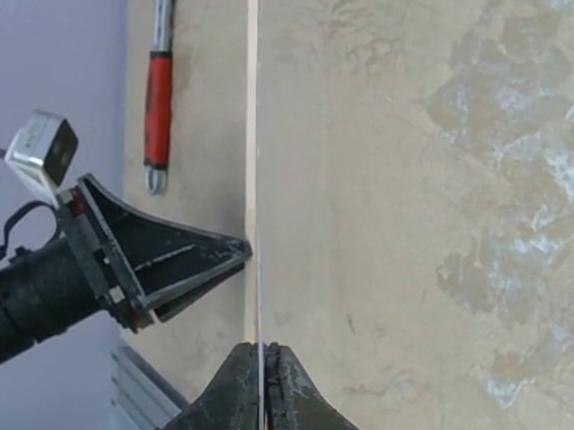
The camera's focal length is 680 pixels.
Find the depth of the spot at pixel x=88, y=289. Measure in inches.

About 16.6 inches.

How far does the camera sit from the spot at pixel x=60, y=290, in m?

About 0.420 meters.

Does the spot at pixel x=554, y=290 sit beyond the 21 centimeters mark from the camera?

Yes.

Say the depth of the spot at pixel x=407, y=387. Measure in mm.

About 356 millimeters.

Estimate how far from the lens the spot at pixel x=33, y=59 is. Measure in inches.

About 27.9 inches.

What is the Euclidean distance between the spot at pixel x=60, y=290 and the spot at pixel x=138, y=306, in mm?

About 50 millimeters.

